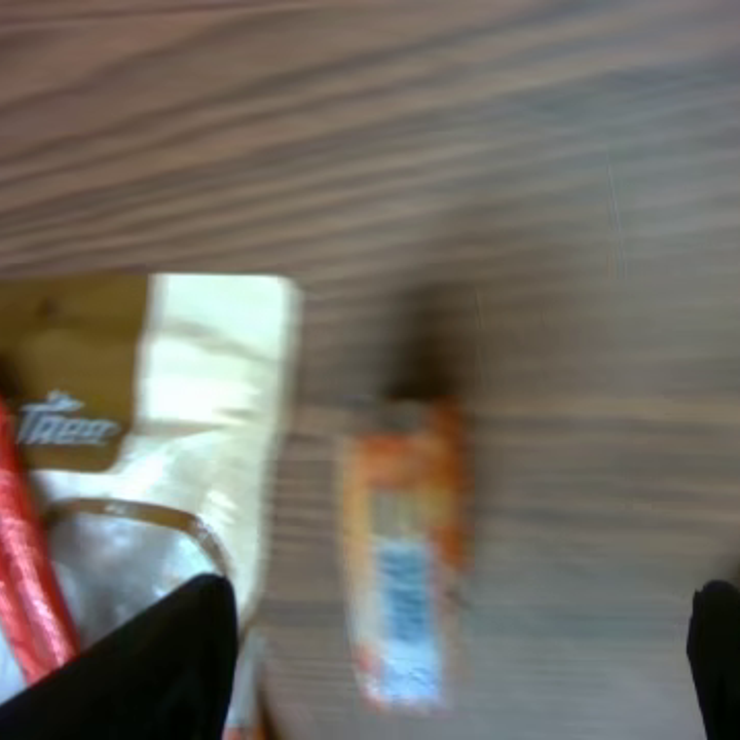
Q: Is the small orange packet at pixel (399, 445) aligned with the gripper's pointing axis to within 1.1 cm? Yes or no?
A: no
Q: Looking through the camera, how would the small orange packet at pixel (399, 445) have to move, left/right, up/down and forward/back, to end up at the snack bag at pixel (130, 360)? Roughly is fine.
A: left by 9 cm, up by 2 cm and forward by 4 cm
